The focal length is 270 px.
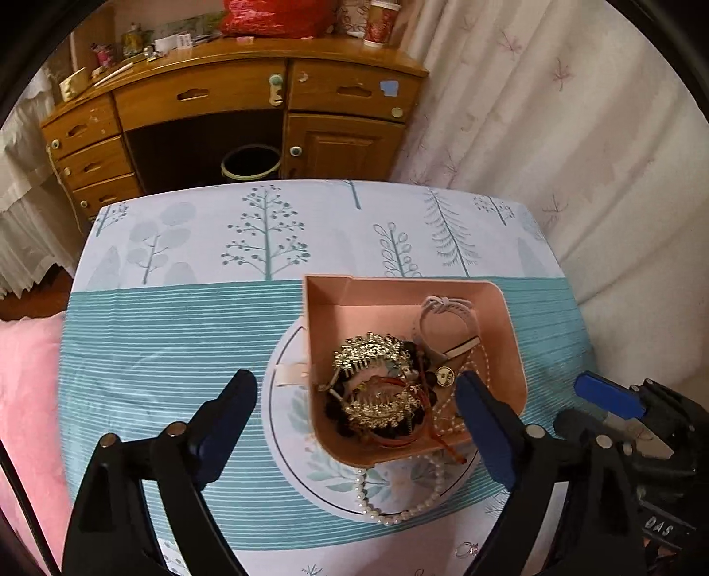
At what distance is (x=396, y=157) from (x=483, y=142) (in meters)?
0.424

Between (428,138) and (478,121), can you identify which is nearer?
(478,121)

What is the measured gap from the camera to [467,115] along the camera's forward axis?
444 millimetres

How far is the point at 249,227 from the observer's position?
25.6cm

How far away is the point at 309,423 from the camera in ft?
0.623

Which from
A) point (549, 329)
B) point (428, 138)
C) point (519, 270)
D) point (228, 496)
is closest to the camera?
point (228, 496)

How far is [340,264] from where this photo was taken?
0.256m

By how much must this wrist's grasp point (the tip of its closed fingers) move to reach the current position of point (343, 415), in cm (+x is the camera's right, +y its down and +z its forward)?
(-0.7, 4.6, 4.9)

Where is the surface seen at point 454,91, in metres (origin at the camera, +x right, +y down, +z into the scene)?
(0.230, -0.470, 0.450)

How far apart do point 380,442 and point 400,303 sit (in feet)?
0.401

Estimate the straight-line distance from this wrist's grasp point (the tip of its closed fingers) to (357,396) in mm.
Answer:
64

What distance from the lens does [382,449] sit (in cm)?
17.0

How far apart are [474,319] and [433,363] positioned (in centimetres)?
7.3

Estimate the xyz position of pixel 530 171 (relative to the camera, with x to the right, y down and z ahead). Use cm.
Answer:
(31.9, -23.2, 37.3)

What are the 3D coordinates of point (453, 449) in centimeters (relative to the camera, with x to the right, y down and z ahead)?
(8.7, 12.9, 19.9)

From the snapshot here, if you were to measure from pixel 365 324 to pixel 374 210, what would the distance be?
0.457 feet

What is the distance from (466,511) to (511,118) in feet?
1.797

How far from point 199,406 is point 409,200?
1.032ft

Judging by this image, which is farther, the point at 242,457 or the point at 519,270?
the point at 519,270

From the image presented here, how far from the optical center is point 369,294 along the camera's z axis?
0.220m

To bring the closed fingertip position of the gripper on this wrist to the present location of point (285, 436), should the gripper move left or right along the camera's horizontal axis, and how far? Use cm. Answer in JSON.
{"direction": "left", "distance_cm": 5.0}

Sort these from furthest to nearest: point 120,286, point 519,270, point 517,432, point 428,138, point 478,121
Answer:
point 428,138, point 478,121, point 519,270, point 120,286, point 517,432

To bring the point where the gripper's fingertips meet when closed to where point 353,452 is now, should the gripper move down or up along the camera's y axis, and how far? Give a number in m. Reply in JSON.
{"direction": "down", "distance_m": 0.067}

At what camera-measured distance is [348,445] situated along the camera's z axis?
173 mm

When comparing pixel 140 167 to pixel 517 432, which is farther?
pixel 140 167

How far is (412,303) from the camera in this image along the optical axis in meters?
0.244

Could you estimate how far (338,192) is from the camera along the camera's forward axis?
0.300m
